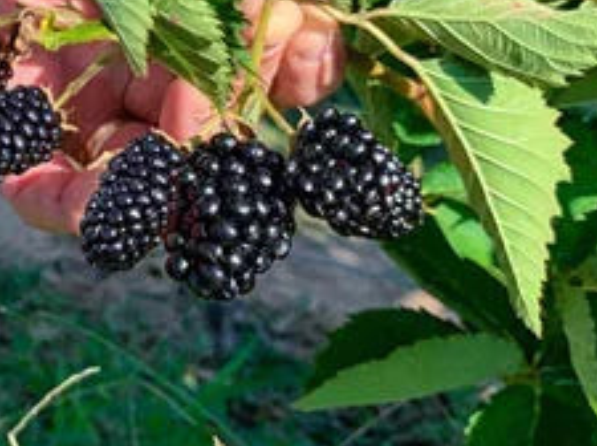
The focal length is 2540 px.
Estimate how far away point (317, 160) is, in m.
0.587
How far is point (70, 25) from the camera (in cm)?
63.3
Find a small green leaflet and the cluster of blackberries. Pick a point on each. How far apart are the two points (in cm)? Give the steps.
Small green leaflet: pixel (505, 168), depth: about 58.3 cm
Cluster of blackberries: pixel (245, 203), depth: about 57.3 cm
Difference in the image plane: about 6.0 cm
Depth difference = 58.3 - 57.3 = 1.0 cm
Distance = sqrt(difference in the image plane^2 + depth difference^2) = sqrt(6.0^2 + 1.0^2) = 6.1 cm
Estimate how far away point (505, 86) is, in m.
0.583
